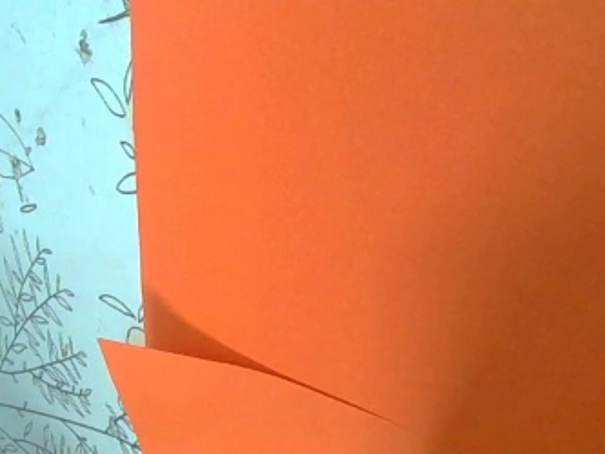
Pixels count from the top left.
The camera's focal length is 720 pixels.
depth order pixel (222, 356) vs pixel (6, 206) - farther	Pixel (6, 206)
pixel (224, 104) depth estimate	10 centimeters
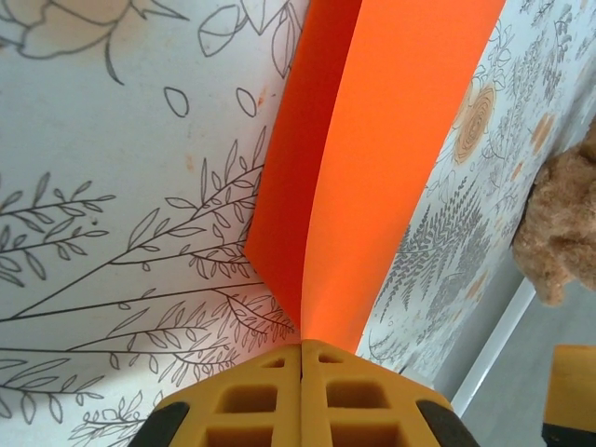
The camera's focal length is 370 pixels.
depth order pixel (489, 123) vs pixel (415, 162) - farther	Pixel (489, 123)
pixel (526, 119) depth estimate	26 centimeters
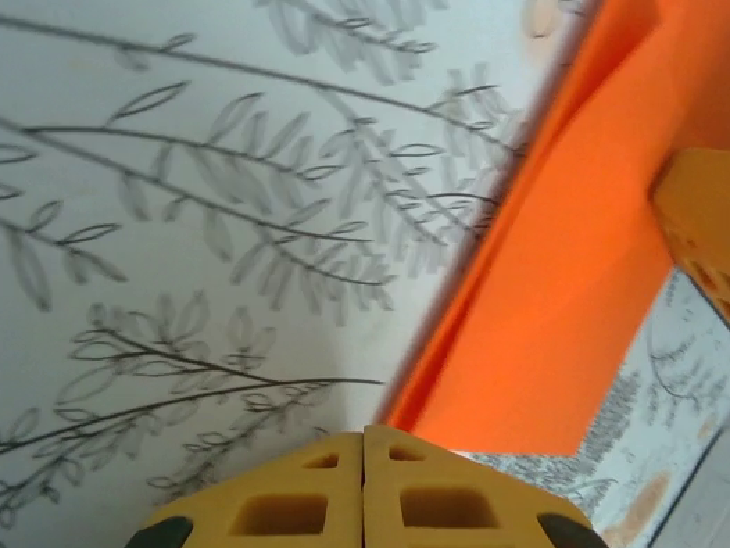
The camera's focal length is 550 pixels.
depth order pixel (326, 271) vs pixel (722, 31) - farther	Pixel (722, 31)
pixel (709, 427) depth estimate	27 centimeters
